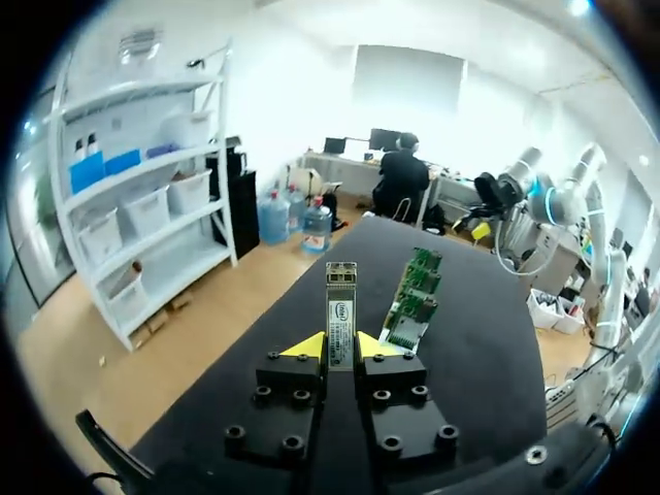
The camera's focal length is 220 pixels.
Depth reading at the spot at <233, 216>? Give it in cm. 158cm
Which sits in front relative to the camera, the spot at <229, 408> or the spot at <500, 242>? the spot at <229, 408>
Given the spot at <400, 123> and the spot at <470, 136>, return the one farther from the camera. the spot at <400, 123>
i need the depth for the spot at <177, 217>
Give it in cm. 108cm
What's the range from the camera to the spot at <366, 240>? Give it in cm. 74cm
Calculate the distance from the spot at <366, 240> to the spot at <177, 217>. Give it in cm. 118cm
